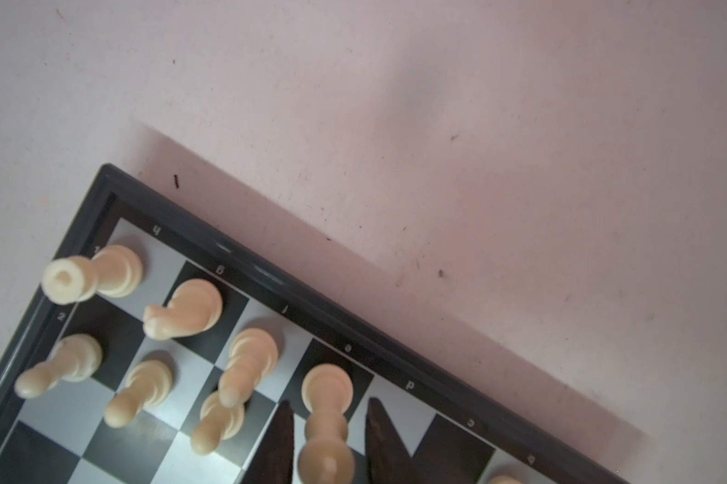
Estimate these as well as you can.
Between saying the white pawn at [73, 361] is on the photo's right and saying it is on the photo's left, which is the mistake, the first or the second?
the first

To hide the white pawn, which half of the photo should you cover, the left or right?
left

